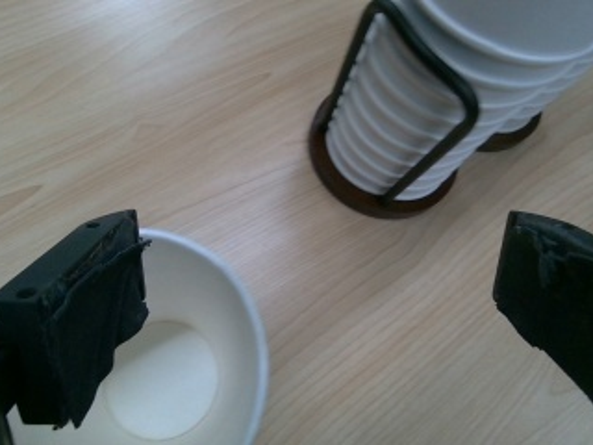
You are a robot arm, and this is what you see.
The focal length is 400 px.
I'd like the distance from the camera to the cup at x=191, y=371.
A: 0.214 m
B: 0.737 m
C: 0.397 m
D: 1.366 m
A

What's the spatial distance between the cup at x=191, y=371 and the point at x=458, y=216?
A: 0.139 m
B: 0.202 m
B

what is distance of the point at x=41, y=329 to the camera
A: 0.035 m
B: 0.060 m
B

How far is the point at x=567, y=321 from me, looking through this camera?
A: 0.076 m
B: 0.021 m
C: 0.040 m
A

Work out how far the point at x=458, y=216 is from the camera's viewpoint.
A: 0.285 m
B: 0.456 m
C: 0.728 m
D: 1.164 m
A

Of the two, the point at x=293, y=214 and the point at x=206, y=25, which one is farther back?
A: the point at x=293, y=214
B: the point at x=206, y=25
B

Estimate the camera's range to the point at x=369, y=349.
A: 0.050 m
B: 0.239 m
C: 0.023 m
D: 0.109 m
B

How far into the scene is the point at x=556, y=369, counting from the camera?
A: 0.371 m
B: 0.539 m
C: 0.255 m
C

